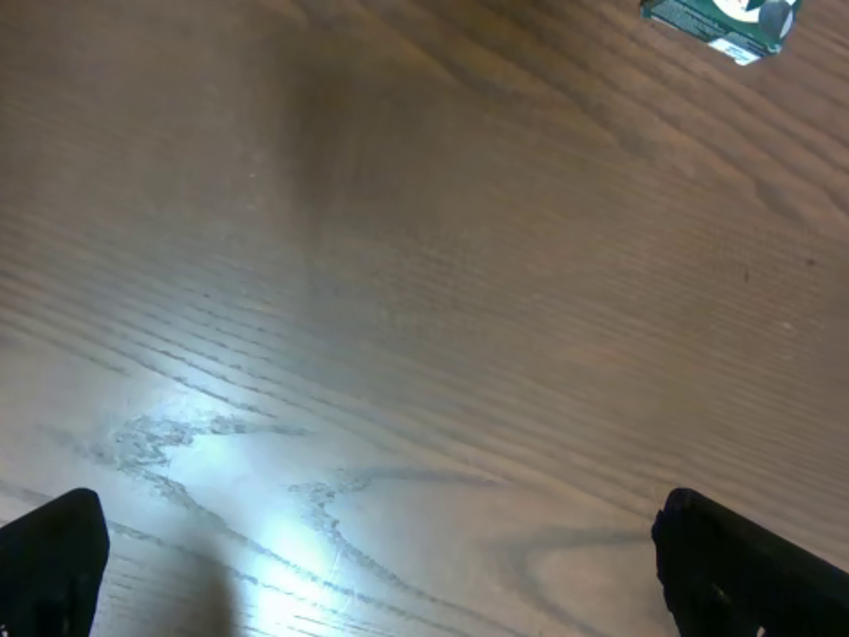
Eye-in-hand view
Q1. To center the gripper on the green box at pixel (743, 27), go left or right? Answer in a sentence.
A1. Relative to the end effector, the green box at pixel (743, 27) falls on the right.

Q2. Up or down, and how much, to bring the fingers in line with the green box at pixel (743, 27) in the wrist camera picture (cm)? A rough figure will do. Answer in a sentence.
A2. The TCP, moving up or down in the tool frame to center on the green box at pixel (743, 27), needs to go 8 centimeters up.

